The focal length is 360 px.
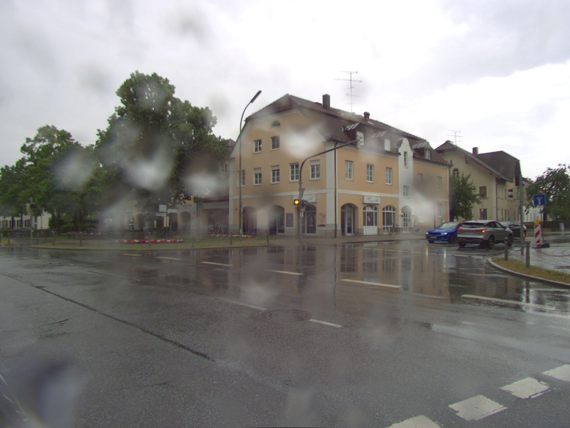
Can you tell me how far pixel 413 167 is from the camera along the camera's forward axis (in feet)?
123

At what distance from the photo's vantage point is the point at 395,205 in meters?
35.4

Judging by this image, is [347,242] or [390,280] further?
[390,280]

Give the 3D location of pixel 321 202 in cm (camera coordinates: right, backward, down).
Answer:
(316, -3019, -95)

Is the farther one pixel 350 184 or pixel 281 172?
pixel 281 172

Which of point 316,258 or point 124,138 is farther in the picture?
point 316,258

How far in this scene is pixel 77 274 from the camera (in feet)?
33.1

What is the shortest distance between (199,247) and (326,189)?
1225 cm

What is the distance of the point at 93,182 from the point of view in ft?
133

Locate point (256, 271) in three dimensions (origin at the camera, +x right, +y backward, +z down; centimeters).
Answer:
(-275, -3465, 546)

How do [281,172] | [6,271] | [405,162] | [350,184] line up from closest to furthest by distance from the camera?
[6,271] → [350,184] → [281,172] → [405,162]

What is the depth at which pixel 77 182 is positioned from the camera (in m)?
40.0

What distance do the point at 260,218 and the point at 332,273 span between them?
9.27 meters

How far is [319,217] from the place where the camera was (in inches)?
1195

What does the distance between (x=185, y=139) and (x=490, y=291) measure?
48497mm

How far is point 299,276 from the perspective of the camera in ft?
104

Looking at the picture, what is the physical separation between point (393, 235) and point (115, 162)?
82.8 feet

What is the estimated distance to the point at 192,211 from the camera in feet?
135

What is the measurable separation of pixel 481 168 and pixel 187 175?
149 ft

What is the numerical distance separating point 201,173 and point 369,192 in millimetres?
15125

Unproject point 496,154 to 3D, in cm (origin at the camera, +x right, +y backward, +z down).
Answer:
(3693, -6128, -1000)

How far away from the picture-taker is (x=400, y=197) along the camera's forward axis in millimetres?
35893

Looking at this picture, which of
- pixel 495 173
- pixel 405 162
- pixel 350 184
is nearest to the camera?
pixel 350 184
